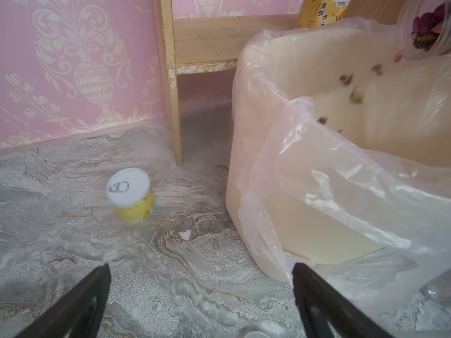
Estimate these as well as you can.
Q: If the left side of the image is trimmed away right up to the gripper, is the thin plastic liner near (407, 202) removed?
(A) no (B) yes
A: (A)
Q: Looking through the wrist camera, on which side of the gripper would you find the thin plastic liner: left or right?
(A) right (B) left
A: (A)
